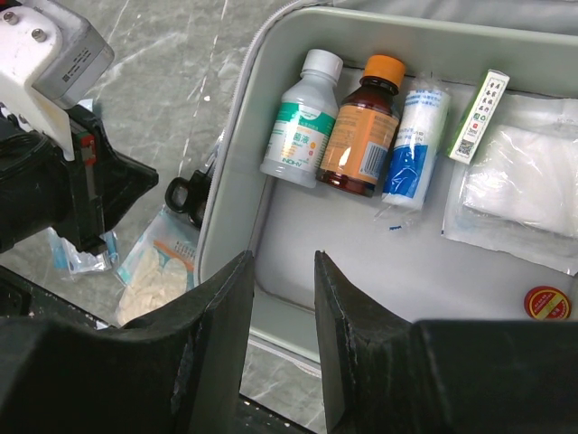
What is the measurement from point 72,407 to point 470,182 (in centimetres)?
25.7

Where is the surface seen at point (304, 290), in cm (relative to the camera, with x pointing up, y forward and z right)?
(-6.3, 29.9, 0.7)

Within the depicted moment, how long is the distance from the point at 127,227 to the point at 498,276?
0.34m

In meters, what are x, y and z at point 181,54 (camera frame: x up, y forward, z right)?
(0.160, 0.352, -0.114)

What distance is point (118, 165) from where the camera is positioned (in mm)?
260

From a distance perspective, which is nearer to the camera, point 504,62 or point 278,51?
point 504,62

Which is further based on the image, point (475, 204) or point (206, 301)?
point (475, 204)

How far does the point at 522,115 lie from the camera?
24.2 centimetres

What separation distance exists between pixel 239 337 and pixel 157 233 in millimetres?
262

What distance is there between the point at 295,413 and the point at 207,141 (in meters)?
0.26

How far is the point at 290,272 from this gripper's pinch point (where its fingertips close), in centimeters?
15.7

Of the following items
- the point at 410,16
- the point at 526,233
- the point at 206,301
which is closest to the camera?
the point at 206,301

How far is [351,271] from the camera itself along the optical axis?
286 millimetres

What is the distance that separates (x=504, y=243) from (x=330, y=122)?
151 mm

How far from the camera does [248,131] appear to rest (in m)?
0.25

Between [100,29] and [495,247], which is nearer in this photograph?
[495,247]

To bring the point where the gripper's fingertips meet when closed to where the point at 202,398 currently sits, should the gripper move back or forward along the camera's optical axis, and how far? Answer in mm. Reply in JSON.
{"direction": "back", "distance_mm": 75}

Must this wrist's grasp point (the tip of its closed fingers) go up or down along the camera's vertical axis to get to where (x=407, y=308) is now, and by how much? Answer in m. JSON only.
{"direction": "down", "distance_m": 0.054}

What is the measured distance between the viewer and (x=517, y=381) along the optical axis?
30 mm

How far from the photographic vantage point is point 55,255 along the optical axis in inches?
15.82

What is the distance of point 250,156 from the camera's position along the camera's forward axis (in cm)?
26.3

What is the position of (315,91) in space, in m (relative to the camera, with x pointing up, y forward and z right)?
(0.090, 0.259, 0.014)

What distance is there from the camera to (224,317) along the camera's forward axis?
0.308 ft

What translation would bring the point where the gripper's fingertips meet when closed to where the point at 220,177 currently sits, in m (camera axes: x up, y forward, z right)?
(0.044, 0.093, -0.046)

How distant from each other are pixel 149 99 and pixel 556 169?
35.9cm

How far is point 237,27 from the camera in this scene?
13.08 inches

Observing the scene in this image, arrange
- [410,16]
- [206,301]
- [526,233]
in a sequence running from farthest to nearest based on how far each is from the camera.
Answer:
[526,233] > [410,16] > [206,301]
